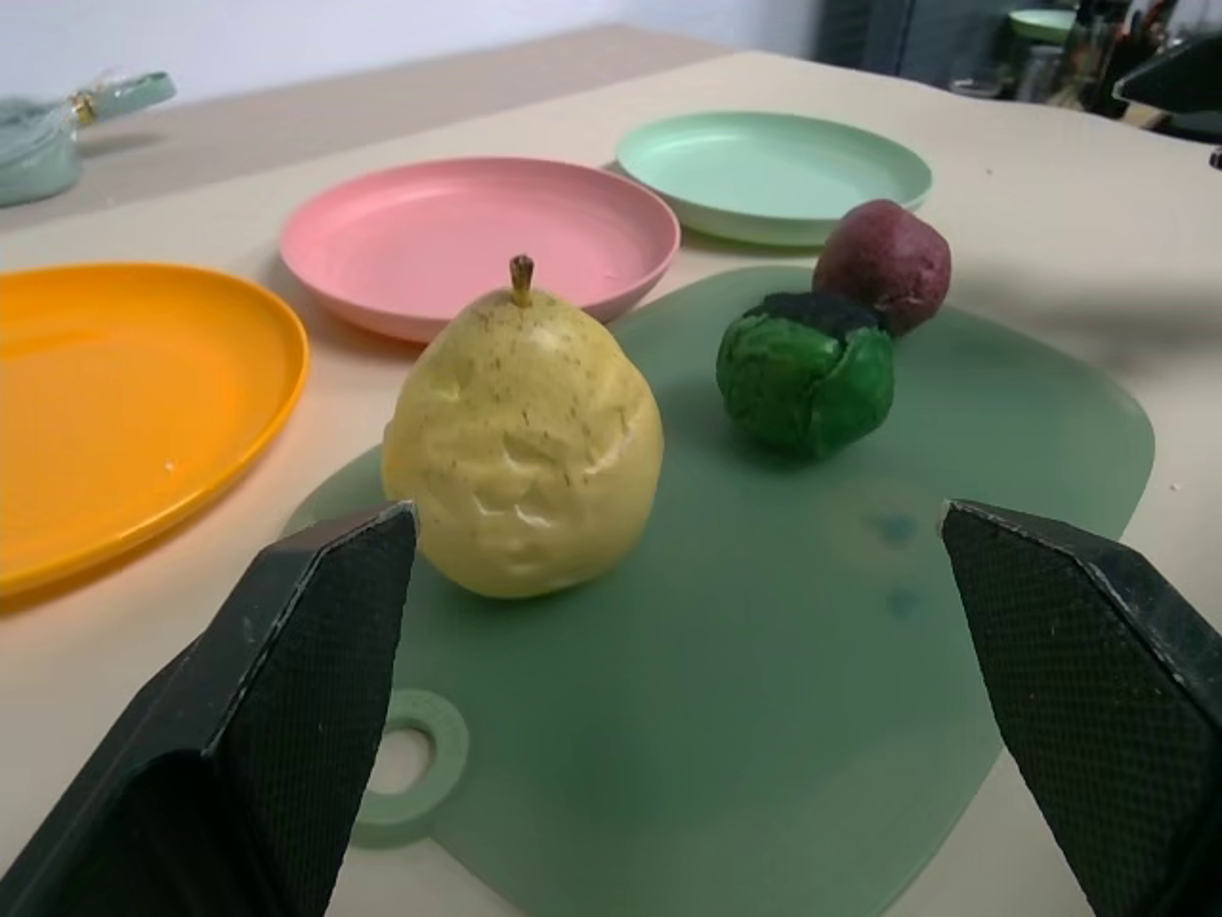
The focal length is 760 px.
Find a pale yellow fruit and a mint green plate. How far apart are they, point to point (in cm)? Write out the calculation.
Pale yellow fruit: pixel (524, 430), depth ~ 17.2 cm
Mint green plate: pixel (749, 176), depth ~ 49.5 cm
Gap in the image plane ~ 21.1 cm
Depth gap = 49.5 - 17.2 = 32.3 cm
Total distance = sqrt(gap in the image plane**2 + depth gap**2) = sqrt(21.1**2 + 32.3**2) = 38.6 cm
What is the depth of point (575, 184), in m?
0.437
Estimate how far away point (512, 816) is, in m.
0.171
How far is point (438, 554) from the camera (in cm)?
18.7
